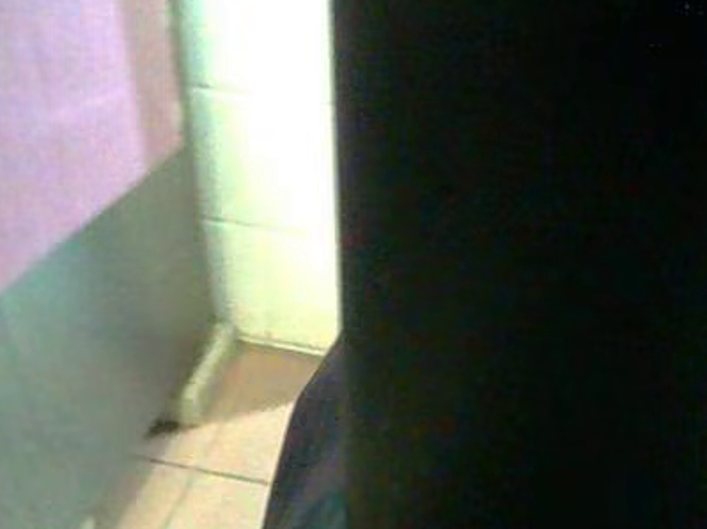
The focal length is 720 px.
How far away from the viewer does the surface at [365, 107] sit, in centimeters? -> approx. 6.3 centimeters
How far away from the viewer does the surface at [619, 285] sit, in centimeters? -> approx. 6.0 centimeters
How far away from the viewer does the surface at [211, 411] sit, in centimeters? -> approx. 113.7 centimeters
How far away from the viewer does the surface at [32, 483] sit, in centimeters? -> approx. 79.0 centimeters
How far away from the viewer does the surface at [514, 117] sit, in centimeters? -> approx. 5.7 centimeters
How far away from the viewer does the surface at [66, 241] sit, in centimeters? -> approx. 75.6 centimeters
